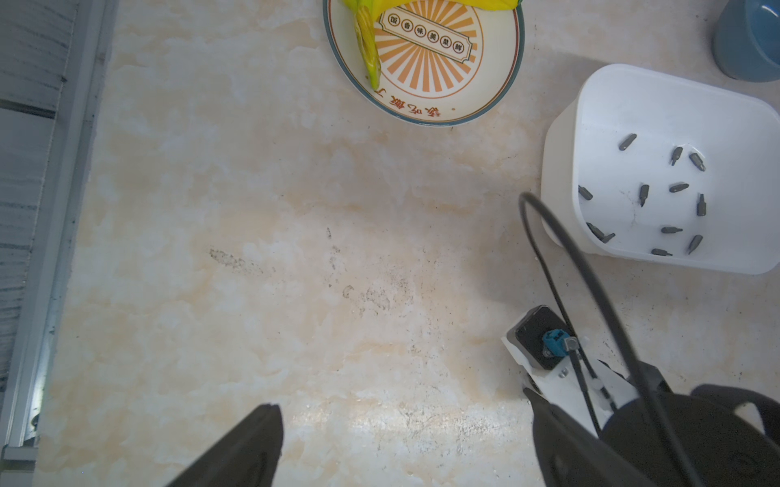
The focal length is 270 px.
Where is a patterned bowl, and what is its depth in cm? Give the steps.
Pixel: (451, 48)
Endpoints: (338, 62), (520, 62)
Span in pixels = 520 - 338 = 182 px
Actual span ~ 19.1 cm
Depth = focal length * actual span / span in pixels = 270 * 19.1 / 182 = 28.3 cm
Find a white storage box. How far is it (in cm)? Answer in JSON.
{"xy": [675, 112], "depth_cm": 28.6}
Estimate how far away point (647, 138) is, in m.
0.32
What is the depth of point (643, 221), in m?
0.31
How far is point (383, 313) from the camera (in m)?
0.27
